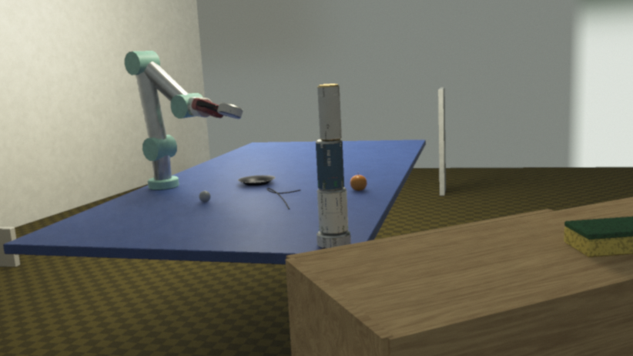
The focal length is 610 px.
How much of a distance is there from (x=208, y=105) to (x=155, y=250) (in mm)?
699

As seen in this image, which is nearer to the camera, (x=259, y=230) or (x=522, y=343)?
(x=522, y=343)

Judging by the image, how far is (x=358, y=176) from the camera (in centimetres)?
212.6

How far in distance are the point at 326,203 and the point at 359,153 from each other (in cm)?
150.5

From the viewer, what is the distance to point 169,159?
2361mm

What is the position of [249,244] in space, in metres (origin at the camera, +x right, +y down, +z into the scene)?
(-0.175, 0.173, 1.576)

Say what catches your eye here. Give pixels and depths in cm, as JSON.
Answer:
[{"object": "plate", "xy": [256, 180], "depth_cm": 240.1}, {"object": "can", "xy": [230, 110], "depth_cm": 207.4}]

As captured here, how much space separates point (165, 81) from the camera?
2293mm

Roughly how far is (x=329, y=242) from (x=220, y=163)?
149.7 cm

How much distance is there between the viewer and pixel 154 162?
7.688 ft

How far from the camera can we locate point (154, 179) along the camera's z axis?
2364mm

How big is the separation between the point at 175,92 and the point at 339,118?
1034 millimetres

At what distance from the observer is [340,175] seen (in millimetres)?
1480

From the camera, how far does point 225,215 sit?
189.4 centimetres

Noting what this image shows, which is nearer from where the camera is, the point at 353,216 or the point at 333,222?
the point at 333,222

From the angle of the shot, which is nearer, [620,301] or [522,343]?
[522,343]

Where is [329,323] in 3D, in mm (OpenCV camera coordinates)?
(13, 138, 577)

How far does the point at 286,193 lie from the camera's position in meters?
2.16
